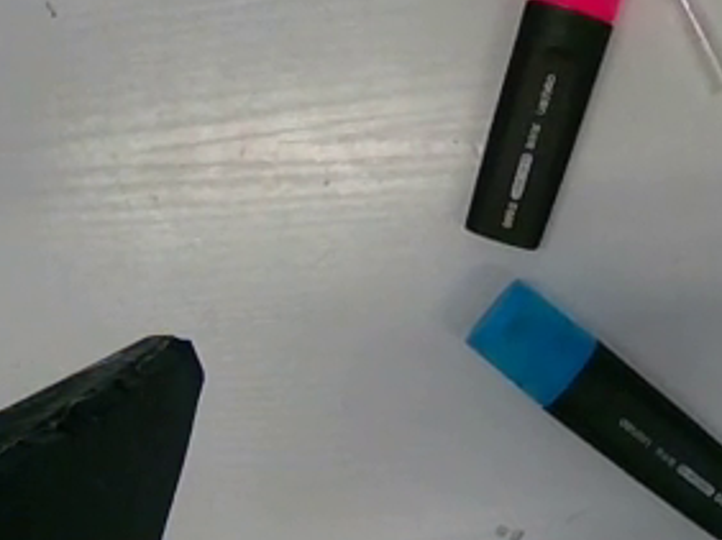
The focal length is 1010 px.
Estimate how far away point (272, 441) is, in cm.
31.9
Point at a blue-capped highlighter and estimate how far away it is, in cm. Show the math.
Position in the image: (528, 336)
Opposite edges: (592, 445), (644, 382)
Size in the image = sqrt((644 - 592)**2 + (445 - 382)**2) = 82 px
Physical size ~ 2.5 cm
Distance = focal length * physical size / size in the image = 1010 * 2.5 / 82 = 30.8 cm
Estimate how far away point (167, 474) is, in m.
0.14
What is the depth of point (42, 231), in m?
0.31
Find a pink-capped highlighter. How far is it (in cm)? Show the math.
Position in the image: (572, 8)
Opposite edges: (510, 61), (593, 88)
Size in the image = sqrt((593 - 510)**2 + (88 - 61)**2) = 87 px
Physical size ~ 2.6 cm
Distance = focal length * physical size / size in the image = 1010 * 2.6 / 87 = 30.2 cm
